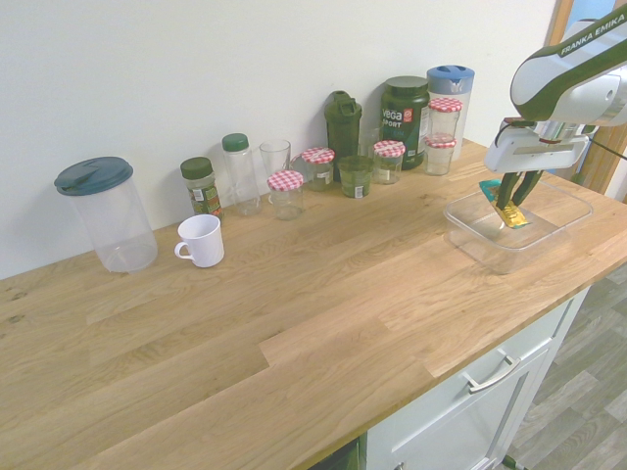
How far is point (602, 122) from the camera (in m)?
0.555
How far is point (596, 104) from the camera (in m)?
0.527
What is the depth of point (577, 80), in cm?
47.6
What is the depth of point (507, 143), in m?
0.665
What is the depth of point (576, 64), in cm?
46.8
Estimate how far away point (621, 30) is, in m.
0.414
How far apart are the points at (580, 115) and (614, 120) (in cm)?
5.3
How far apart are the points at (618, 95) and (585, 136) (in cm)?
18.9
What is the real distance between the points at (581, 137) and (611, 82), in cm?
19.4
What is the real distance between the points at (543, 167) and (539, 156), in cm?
3.6
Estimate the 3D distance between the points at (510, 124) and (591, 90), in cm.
14.6
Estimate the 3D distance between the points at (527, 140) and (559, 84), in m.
0.187
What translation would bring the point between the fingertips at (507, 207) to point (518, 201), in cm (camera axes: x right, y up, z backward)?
1.6, 1.1, 1.3
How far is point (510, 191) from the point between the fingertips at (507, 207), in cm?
5.6
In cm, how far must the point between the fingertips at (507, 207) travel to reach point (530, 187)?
5.8
